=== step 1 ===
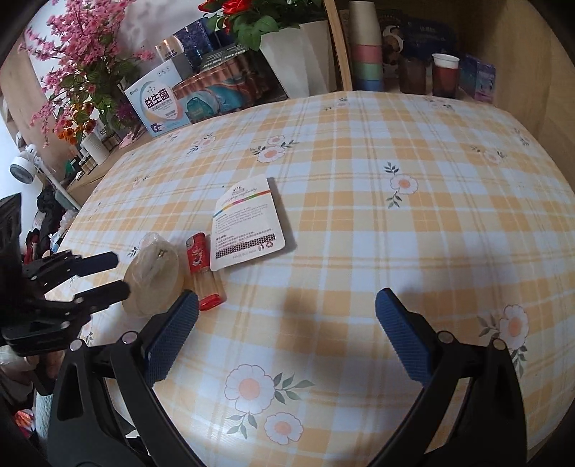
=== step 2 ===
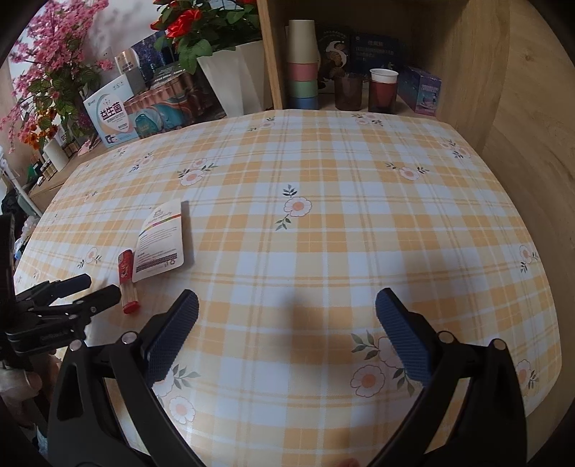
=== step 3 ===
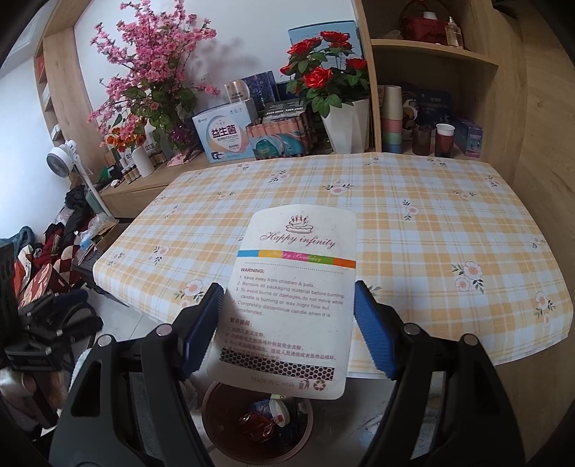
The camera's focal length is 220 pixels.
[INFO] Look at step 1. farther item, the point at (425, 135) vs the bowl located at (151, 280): the point at (425, 135)
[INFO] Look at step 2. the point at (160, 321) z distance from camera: 7.7 centimetres
